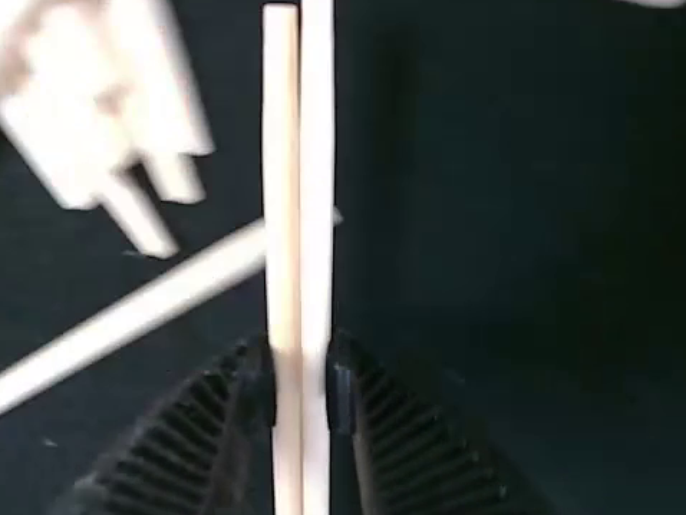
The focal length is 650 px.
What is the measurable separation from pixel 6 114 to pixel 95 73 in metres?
0.019

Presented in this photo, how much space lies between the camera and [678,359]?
0.151 m

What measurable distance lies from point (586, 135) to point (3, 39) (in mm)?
110

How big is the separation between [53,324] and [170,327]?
0.024 m

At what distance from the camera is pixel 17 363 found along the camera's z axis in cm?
14.3

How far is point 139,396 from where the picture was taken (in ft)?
0.488

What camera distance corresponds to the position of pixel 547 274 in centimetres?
14.2

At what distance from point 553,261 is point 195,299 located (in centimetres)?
7.7

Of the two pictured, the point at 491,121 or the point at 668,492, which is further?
the point at 668,492

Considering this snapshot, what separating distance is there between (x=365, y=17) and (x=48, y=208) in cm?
7.2

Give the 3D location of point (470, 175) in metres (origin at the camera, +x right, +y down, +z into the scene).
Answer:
(0.026, -0.016, 0.132)

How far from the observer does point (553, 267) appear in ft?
0.462

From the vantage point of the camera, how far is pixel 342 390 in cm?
12.0

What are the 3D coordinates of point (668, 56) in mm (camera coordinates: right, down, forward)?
(62, -38, 125)

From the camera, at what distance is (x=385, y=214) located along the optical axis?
13.4 centimetres

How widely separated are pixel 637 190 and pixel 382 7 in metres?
0.064

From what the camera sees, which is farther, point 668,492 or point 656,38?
point 668,492

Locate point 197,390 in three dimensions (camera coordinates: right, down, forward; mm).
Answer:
(-25, 23, 111)

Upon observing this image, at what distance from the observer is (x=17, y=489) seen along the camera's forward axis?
15.8 centimetres

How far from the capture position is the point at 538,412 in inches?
6.13
